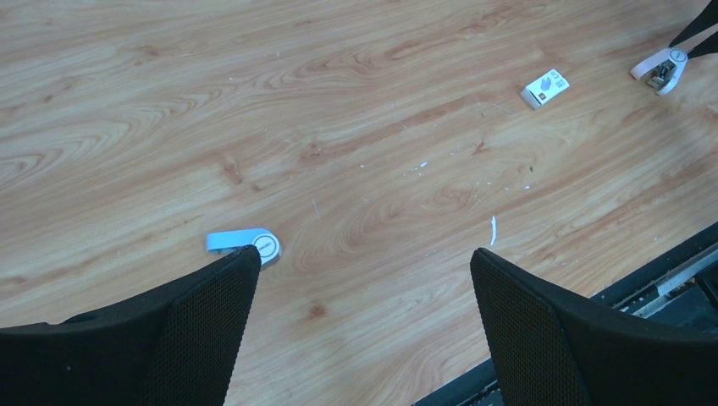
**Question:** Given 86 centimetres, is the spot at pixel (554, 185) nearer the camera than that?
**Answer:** yes

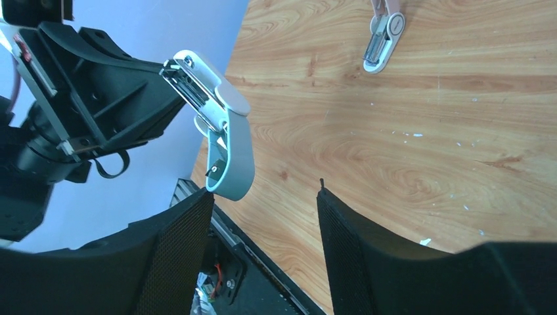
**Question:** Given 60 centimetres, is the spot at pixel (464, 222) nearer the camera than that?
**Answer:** yes

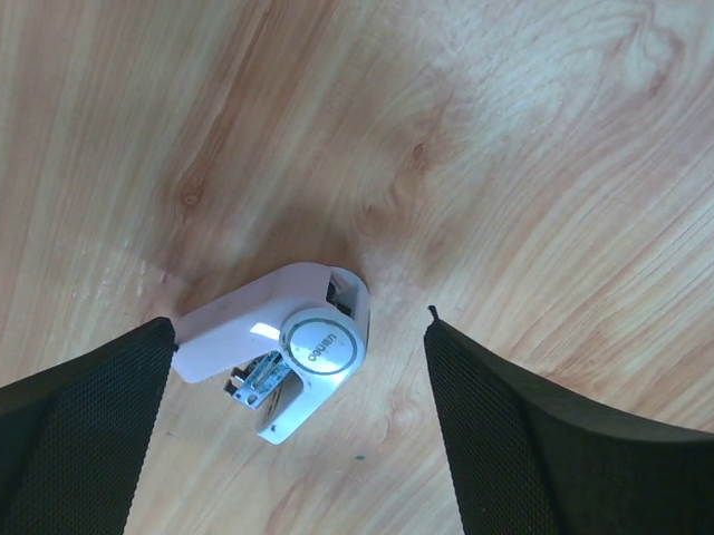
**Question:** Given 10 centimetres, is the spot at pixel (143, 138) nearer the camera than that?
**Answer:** no

